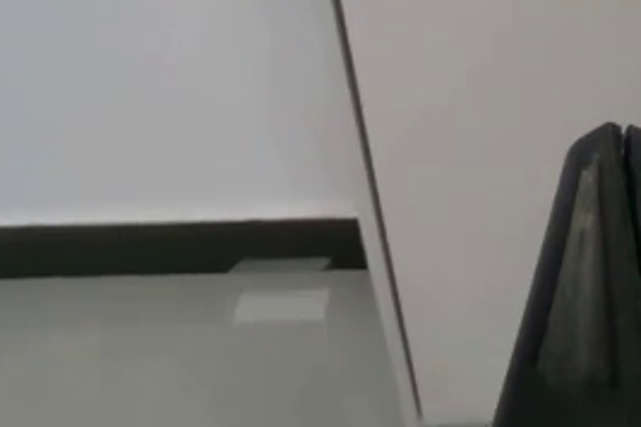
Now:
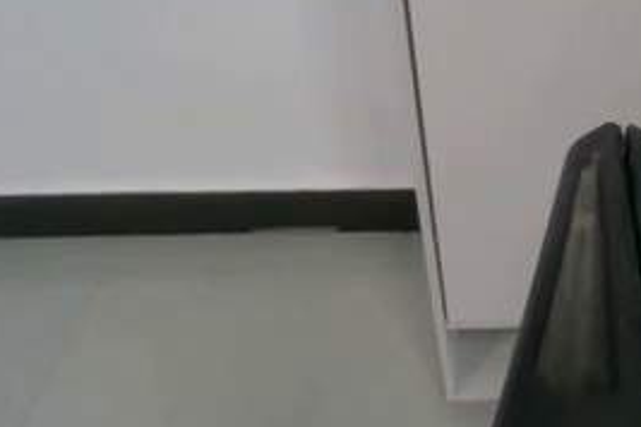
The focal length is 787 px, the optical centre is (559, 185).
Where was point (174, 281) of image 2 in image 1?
[81, 340]
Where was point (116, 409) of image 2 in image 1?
out of view
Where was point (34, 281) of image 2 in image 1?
out of view
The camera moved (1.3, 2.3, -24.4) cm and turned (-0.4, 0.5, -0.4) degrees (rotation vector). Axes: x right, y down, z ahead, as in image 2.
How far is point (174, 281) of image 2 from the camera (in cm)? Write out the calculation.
Same point in image 1: (81, 340)
Lens distortion: small
Without the rotation = (81, 340) rotated by (0.4, -0.5, 0.4) degrees = (71, 332)
Disparity in x = 71 - 174 = -103 px
Pixels from centre = 71 - 559 = -488 px
Depth = (focal length × move right - pixels from centre × move ahead) / disparity = (787 × 1.3 - (-488) × (-24.4)) / (-103) = (1023.1 - 11907.2) / (-103) = -10884.1 / (-103) = 105.7 cm
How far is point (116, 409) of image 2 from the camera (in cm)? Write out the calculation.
Same point in image 1: out of view, so can't triangulate
Estimated depth ≈ 91.2 cm
